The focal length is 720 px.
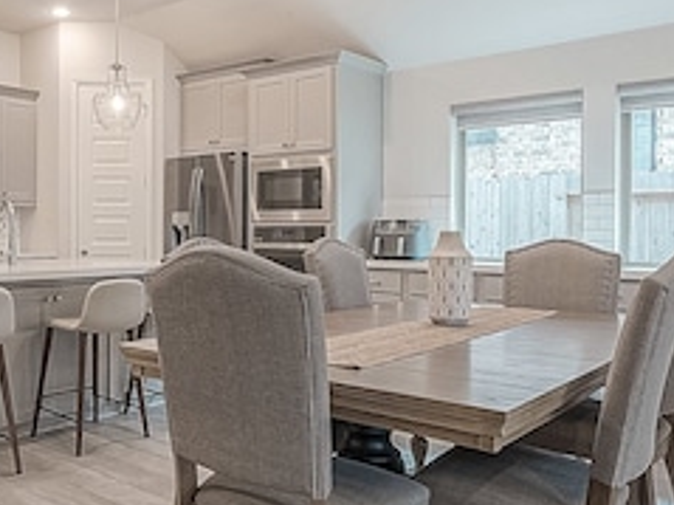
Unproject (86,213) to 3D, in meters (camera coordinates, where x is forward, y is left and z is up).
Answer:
(5.70, 2.11, 0.33)

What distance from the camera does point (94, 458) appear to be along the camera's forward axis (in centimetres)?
322

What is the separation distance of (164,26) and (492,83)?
2536mm

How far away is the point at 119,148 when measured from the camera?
19.1 feet

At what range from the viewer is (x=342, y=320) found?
2.74 m

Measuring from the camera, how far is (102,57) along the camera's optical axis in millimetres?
5744

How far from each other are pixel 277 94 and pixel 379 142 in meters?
0.85

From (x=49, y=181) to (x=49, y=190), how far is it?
72mm

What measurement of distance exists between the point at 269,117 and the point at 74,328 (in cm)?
269

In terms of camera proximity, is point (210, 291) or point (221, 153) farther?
point (221, 153)

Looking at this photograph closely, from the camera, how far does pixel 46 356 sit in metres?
3.44

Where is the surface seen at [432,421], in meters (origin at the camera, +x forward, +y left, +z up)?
(1.61, -0.17, -0.35)

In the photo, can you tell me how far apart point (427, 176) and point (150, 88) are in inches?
92.5

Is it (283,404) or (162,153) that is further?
(162,153)

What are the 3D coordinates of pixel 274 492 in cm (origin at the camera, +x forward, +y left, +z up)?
(165, 16, -53)

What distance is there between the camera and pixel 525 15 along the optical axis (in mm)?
4864

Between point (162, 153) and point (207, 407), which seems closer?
point (207, 407)

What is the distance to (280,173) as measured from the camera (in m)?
5.42

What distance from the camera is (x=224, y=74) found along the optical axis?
580 centimetres

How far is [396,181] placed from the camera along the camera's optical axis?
5.63 metres

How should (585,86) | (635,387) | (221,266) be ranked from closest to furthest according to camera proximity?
1. (221,266)
2. (635,387)
3. (585,86)

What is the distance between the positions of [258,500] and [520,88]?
13.4 feet

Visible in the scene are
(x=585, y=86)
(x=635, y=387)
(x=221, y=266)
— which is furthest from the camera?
(x=585, y=86)
